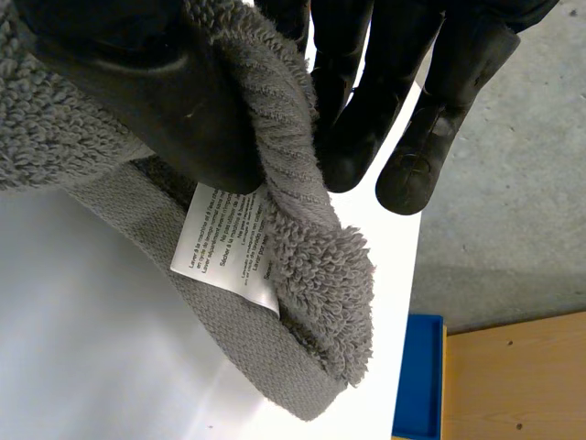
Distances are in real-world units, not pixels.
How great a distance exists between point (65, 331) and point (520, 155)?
27.68 inches

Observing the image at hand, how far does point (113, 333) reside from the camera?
0.479 ft

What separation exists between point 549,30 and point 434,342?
2.257ft

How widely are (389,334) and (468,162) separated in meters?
0.491

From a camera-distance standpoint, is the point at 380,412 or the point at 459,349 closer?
the point at 380,412

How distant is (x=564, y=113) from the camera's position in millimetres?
558

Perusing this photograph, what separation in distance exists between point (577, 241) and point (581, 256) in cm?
4.0

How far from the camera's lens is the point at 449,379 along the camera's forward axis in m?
0.841

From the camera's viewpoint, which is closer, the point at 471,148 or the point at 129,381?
the point at 129,381

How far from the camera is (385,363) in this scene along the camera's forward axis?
0.881 ft

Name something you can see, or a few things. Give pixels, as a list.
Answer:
- white care label (230, 248)

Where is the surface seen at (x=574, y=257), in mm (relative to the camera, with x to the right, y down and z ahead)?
(563, 79, 705)

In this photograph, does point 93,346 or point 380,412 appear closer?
point 93,346

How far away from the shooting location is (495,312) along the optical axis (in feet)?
2.875

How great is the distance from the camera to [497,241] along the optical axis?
2.452ft

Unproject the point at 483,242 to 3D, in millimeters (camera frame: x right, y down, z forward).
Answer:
(411, 54, 760)

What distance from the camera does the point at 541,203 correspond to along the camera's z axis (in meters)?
0.661

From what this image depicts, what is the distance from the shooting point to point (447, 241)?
79.3 centimetres
